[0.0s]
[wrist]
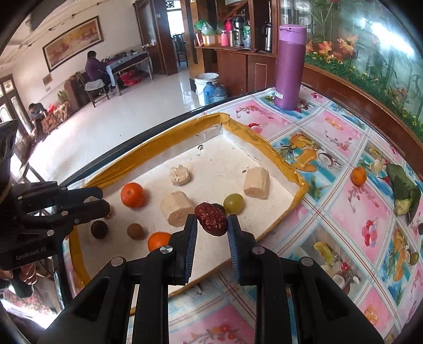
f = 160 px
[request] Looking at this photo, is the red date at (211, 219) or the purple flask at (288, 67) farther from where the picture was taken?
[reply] The purple flask.
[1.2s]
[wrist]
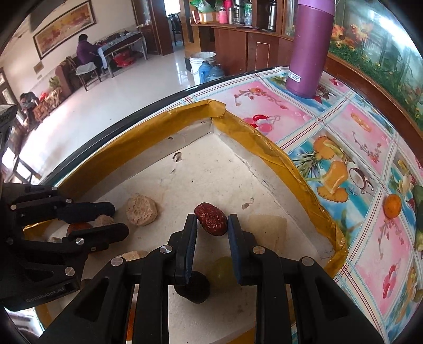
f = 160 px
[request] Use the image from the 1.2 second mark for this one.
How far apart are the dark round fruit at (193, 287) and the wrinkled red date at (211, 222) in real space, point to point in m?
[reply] 0.050 metres.
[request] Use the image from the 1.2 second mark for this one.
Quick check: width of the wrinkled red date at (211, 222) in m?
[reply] 0.019 metres.
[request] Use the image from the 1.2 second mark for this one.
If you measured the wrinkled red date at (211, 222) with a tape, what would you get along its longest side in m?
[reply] 0.030 metres.
